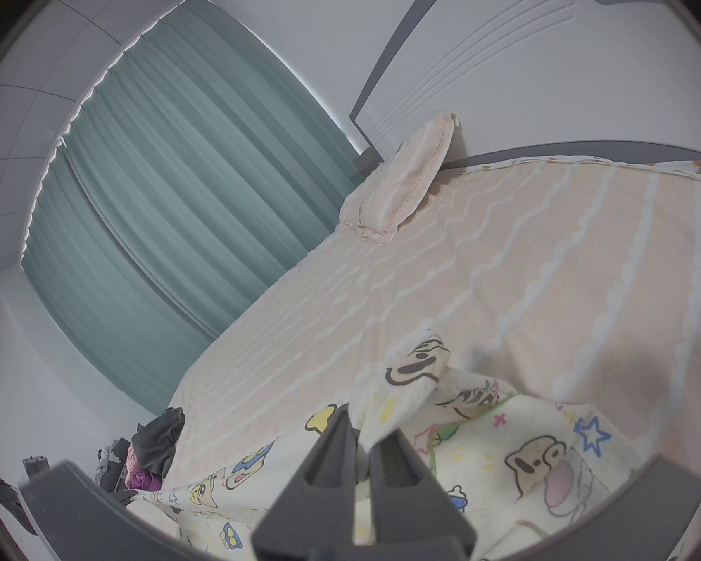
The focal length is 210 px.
From where the camera sits, does point x=502, y=326 lie nearer than point x=167, y=288?
A: Yes B: No
A
From where the camera sits, does point x=403, y=214 lie nearer than point x=475, y=348?
A: Yes B: No
B
From where the camera sits, does point x=473, y=260 lie nearer than point x=493, y=360?
A: Yes B: No
B
